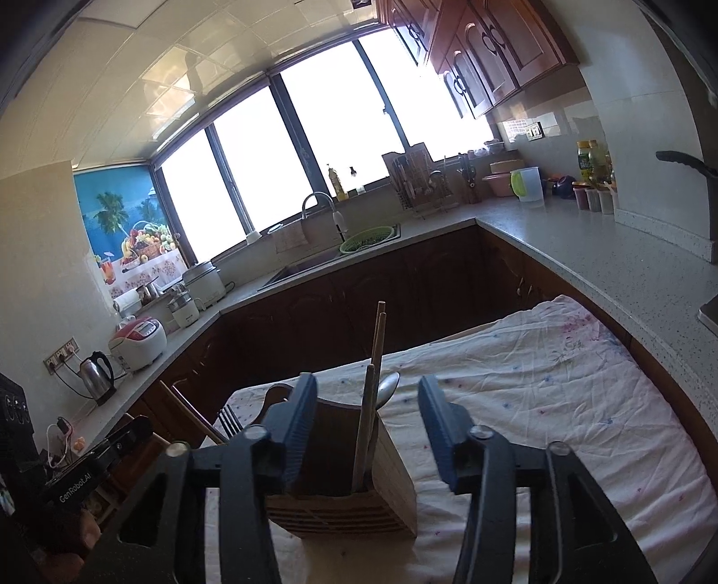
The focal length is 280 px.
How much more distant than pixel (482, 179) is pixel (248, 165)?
about 1.4 feet
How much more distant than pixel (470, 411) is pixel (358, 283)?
about 3.1 feet
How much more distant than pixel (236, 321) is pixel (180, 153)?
about 0.9 feet
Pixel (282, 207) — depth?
about 6.1 feet
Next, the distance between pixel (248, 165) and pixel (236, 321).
about 4.0 feet
